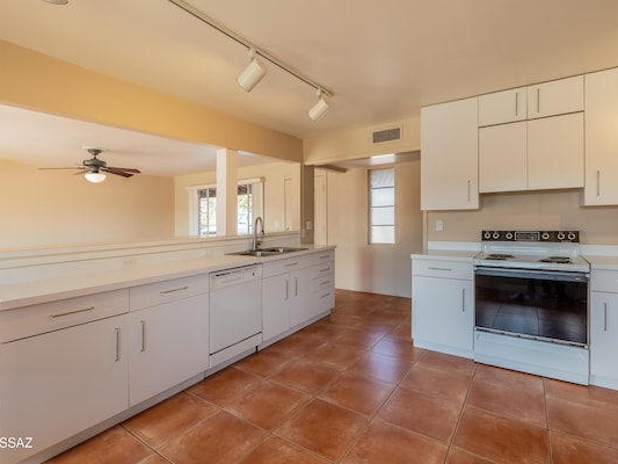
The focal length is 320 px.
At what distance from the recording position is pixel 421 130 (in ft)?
10.7

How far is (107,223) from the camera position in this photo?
6664mm

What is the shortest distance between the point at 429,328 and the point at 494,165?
1.64 m

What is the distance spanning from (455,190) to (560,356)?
160 centimetres

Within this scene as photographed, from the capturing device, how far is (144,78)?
254 centimetres

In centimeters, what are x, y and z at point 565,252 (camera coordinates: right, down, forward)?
(227, 18, 283)

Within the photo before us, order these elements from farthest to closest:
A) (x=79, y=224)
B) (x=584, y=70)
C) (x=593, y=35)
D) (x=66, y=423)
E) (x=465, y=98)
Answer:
(x=79, y=224) → (x=465, y=98) → (x=584, y=70) → (x=593, y=35) → (x=66, y=423)

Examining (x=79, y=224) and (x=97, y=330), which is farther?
(x=79, y=224)

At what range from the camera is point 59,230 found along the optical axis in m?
6.02

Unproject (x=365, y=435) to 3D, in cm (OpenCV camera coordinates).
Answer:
(33, 118, 184)

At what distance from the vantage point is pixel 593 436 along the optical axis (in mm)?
1817

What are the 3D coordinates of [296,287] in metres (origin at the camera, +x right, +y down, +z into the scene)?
(-0.14, 0.60, 3.45)

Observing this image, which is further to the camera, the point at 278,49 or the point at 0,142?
the point at 0,142

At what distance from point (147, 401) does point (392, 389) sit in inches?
67.1

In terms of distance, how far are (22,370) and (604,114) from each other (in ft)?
13.6

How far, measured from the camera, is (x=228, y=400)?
221 cm

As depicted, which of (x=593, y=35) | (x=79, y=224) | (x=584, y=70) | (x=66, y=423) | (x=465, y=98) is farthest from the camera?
(x=79, y=224)

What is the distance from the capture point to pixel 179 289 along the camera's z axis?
7.38 ft

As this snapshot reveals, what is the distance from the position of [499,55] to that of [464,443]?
251 centimetres

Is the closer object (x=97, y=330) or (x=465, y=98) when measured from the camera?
(x=97, y=330)

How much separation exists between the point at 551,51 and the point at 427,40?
3.04 ft

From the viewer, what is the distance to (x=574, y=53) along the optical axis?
2.24m

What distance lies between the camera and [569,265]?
238cm
